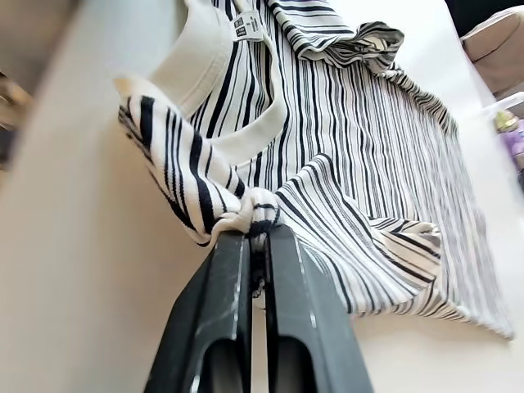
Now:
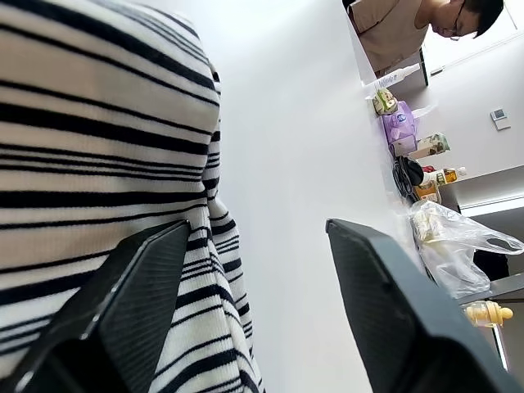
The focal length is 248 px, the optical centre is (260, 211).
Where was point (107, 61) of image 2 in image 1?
moved
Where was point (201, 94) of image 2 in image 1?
moved
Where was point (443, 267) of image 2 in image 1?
out of view
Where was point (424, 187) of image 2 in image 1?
out of view
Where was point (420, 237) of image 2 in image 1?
out of view
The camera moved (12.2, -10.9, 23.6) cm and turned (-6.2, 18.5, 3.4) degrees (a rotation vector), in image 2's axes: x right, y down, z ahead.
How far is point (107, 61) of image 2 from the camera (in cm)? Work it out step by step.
Same point in image 1: it moved, so can't triangulate
Depth: about 7.2 cm
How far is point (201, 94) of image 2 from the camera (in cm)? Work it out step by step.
Same point in image 1: it moved, so can't triangulate
Depth: about 9.1 cm
